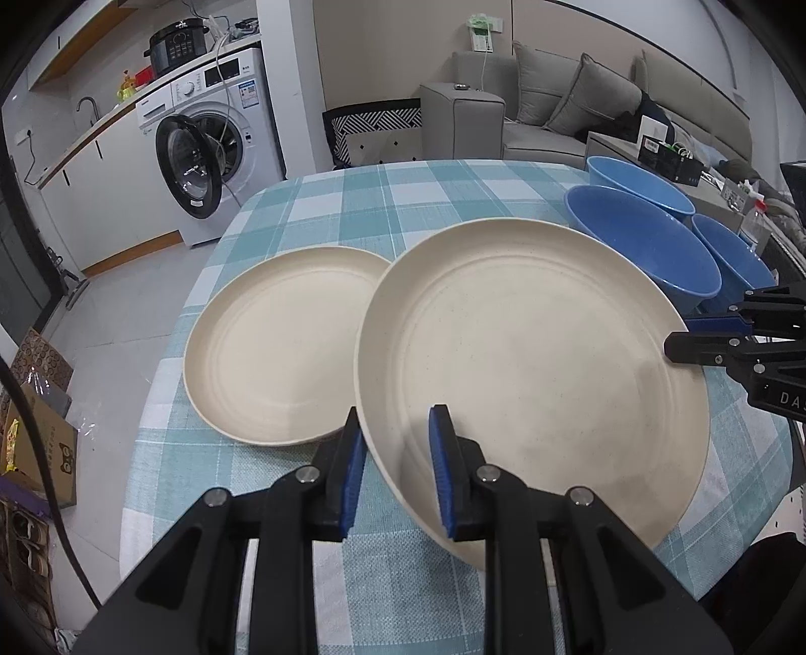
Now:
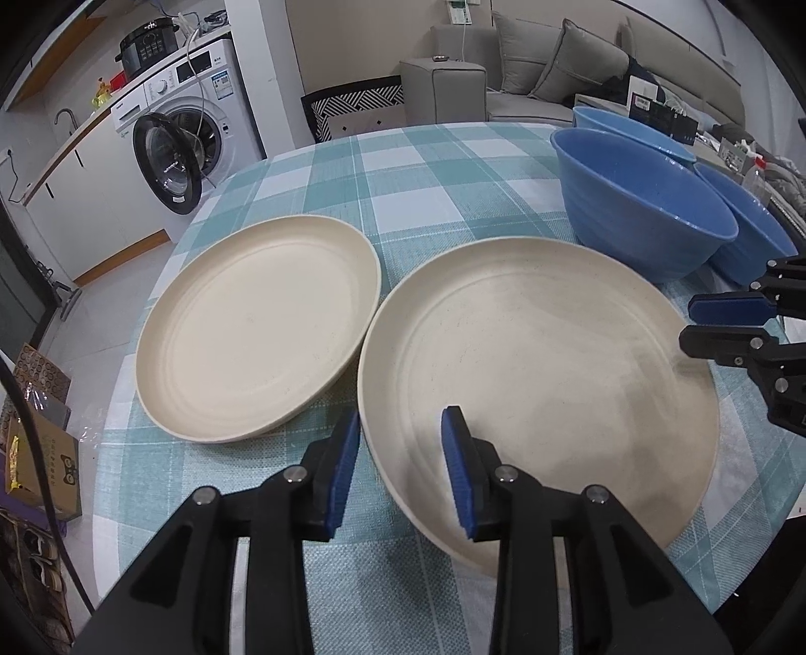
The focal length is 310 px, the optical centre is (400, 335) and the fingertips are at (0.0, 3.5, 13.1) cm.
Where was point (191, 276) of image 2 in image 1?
[236, 290]
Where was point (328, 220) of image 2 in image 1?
[368, 254]
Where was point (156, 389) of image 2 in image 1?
[206, 394]
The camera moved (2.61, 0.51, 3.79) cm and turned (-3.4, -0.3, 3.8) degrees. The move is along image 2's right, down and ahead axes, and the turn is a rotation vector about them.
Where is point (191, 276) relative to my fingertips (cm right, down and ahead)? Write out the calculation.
Same point in image 1: (236, 290)
Lens distortion: too large to triangulate
Depth by eye ≈ 22.5 cm
Right of the camera ≈ -18.5 cm
Down from the camera ≈ -5.1 cm
Offset = (right, down, depth) - fingertips = (-18.5, -5.1, 22.5) - (0.0, 3.5, 13.1) = (-18.5, -8.6, 9.4) cm
Would closing now pinch that exact spot? no
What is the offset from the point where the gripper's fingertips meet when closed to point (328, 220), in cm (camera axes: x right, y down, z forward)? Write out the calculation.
Same point in image 1: (368, 254)
Lens distortion: too large to triangulate
Depth by eye ≈ 22.9 cm
Right of the camera ≈ -5.7 cm
Down from the camera ≈ -9.1 cm
Offset = (right, down, depth) - fingertips = (-5.7, -9.1, 22.9) - (0.0, 3.5, 13.1) = (-5.7, -12.6, 9.8) cm
Would closing now pinch that exact spot? no
